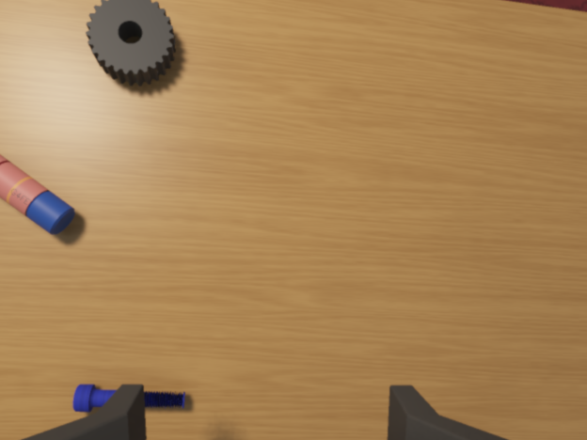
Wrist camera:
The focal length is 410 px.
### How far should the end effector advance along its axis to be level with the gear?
9.1cm or so.

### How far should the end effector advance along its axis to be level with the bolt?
5.3cm or so.

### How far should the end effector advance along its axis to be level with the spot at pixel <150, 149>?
9.0cm or so.

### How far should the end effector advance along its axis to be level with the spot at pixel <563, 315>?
10.3cm or so.

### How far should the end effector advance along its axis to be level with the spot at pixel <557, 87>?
13.1cm or so.

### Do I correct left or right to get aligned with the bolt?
Left for the bolt.

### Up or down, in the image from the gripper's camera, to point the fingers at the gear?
Up, in the image.

